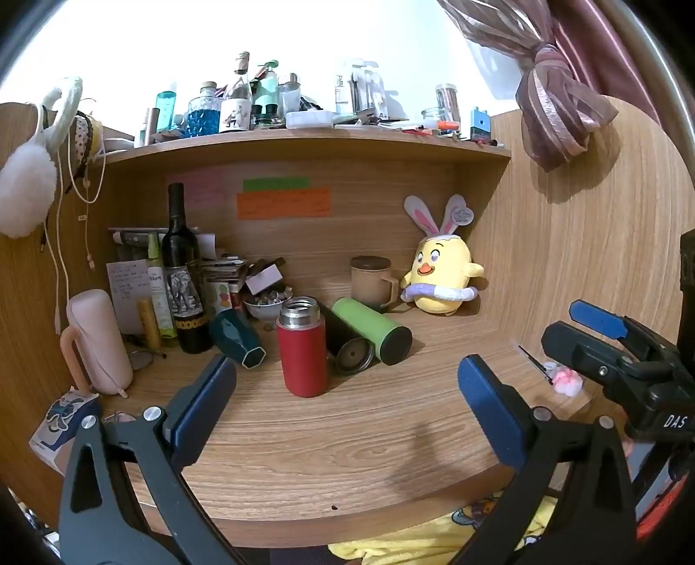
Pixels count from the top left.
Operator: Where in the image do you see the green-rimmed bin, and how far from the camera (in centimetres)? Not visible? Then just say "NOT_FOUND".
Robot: NOT_FOUND
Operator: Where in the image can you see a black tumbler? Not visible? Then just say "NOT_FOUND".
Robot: x=348, y=348
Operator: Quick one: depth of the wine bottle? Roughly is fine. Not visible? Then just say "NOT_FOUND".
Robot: About 37 cm.
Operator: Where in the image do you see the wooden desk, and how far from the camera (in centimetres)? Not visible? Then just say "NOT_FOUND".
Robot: x=348, y=456, 24 cm
